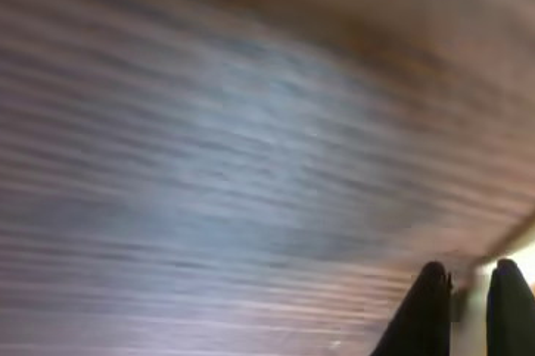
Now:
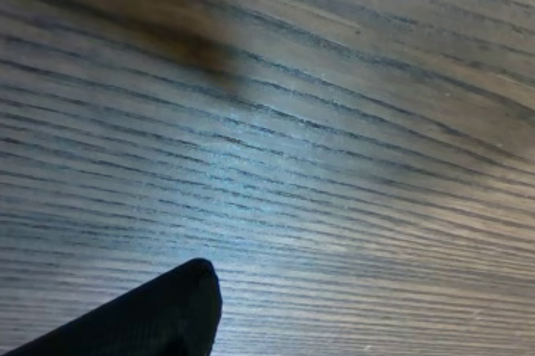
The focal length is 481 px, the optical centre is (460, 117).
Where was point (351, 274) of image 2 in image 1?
[311, 256]
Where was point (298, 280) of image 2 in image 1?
[240, 262]
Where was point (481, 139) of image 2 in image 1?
[484, 79]
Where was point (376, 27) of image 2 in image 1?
out of view
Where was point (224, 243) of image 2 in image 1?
[132, 211]
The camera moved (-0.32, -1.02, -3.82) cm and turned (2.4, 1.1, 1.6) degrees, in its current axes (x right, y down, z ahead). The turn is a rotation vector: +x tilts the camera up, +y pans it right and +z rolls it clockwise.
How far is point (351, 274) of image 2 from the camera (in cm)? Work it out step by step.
Same point in image 1: (311, 256)
Lens distortion: small
With the camera's turn undone = (311, 256) rotated by (-2.4, -1.1, -1.6) degrees = (303, 283)
Parallax in x = 303 - 351 = -48 px
Pixels from centre = 303 - 460 = -157 px
Depth = (focal length * move right - pixels from centre * move ahead) / parallax = (481 * (-0.32) - (-157) * (-3.82)) / (-48) = (-153.92 - 599.74) / (-48) = -753.66 / (-48) = 15.7 cm
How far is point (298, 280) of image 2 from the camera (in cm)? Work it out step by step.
Same point in image 1: (240, 262)
Lens distortion: small
With the camera's turn undone = (240, 262) rotated by (-2.4, -1.1, -1.6) degrees = (230, 292)
Parallax in x = 230 - 298 = -68 px
Pixels from centre = 230 - 460 = -230 px
Depth = (focal length * move right - pixels from centre * move ahead) / parallax = (481 * (-0.32) - (-230) * (-3.82)) / (-68) = (-153.92 - 878.6) / (-68) = -1032.52 / (-68) = 15.2 cm
